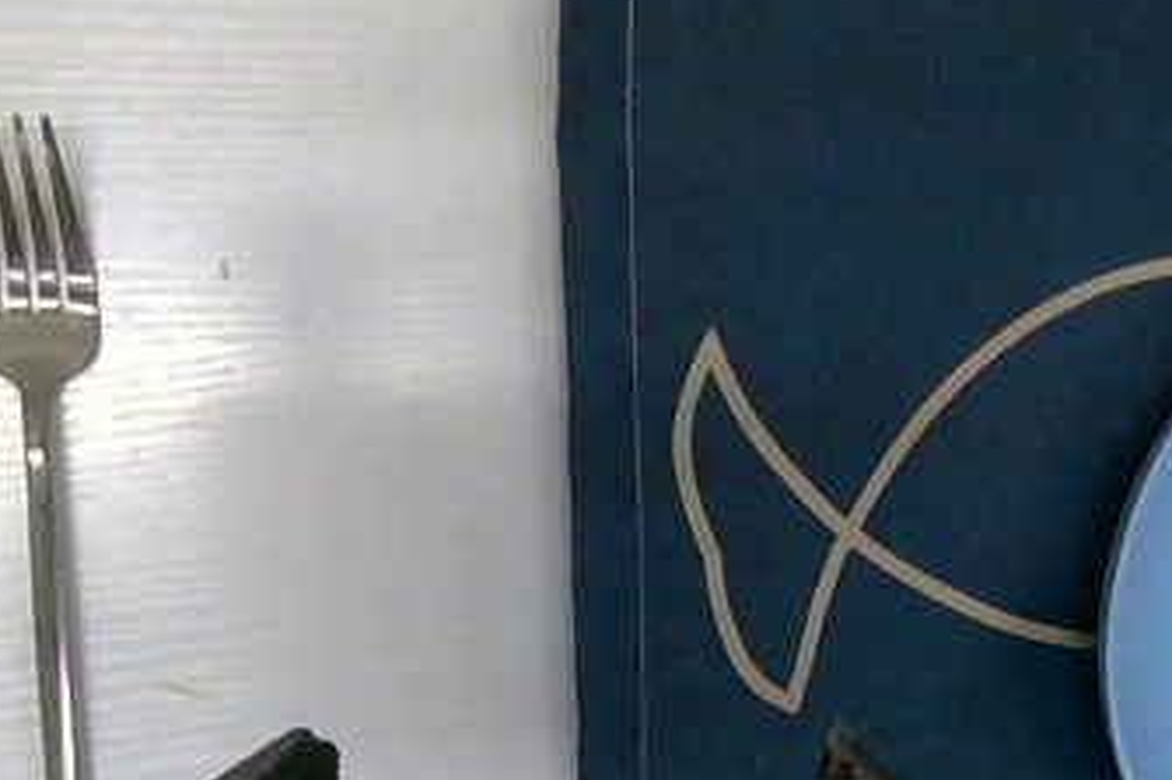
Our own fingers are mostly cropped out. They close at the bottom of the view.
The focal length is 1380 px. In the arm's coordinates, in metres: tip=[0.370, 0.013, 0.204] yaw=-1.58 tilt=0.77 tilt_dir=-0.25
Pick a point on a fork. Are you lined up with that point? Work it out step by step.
Fork: at (36, 299)
Going straight down, the gripper lands at: (420, 566)
Gap right in the image ≈ -0.084 m
Gap up in the image ≈ 0.061 m
Image right, in the arm's axes = (cos(yaw), sin(yaw)) = (cos(-1.58), sin(-1.58)) = (-0.009, -1.000)
Image up, in the arm's axes = (-sin(yaw), cos(yaw)) = (1.000, -0.009)
Move = gap right × image right + gap up × image up = -0.084 × (-0.009, -1.000) + 0.061 × (1.000, -0.009) = (0.062, 0.083) m
Goal = tip + move = (0.370, 0.013) + (0.062, 0.083) = (0.432, 0.096) m
Distance to move = √(0.062² + 0.083²) = 0.104 m
Lined up (within 0.02 m)? 0.104 ≥ 0.02, so no
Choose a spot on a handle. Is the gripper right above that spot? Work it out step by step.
Handle: at (43, 445)
Going straight down, the gripper lands at: (420, 566)
Gap right in the image ≈ -0.084 m
Gap up in the image ≈ 0.029 m
Image right, in the arm's axes = (cos(yaw), sin(yaw)) = (cos(-1.58), sin(-1.58)) = (-0.009, -1.000)
Image up, in the arm's axes = (-sin(yaw), cos(yaw)) = (1.000, -0.009)
Move = gap right × image right + gap up × image up = -0.084 × (-0.009, -1.000) + 0.029 × (1.000, -0.009) = (0.030, 0.084) m
Goal = tip + move = (0.370, 0.013) + (0.030, 0.084) = (0.400, 0.097) m
Distance to move = √(0.030² + 0.084²) = 0.089 m
Lined up (within 0.02 m)? 0.089 ≥ 0.02, so no
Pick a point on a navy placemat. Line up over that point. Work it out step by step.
Navy placemat: at (977, 96)
Going straight down, the gripper lands at: (420, 566)
Gap right in the image ≈ 0.138 m
Gap up in the image ≈ 0.115 m
Image right, in the arm's axes = (cos(yaw), sin(yaw)) = (cos(-1.58), sin(-1.58)) = (-0.009, -1.000)
Image up, in the arm's axes = (-sin(yaw), cos(yaw)) = (1.000, -0.009)
Move = gap right × image right + gap up × image up = 0.138 × (-0.009, -1.000) + 0.115 × (1.000, -0.009) = (0.114, -0.139) m
Goal = tip + move = (0.370, 0.013) + (0.114, -0.139) = (0.484, -0.126) m
Distance to move = √(0.114² + (-0.139)²) = 0.180 m
Lined up already (within 0.02 m)? 0.180 ≥ 0.02, so no
